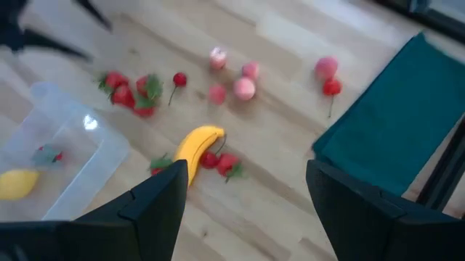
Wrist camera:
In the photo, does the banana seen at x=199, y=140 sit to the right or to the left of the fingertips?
left
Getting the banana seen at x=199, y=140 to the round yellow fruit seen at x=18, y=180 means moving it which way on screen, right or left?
left
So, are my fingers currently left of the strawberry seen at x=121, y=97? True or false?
false
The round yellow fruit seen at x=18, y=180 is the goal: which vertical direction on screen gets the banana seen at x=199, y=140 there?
down
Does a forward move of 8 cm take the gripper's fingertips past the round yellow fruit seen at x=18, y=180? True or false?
false
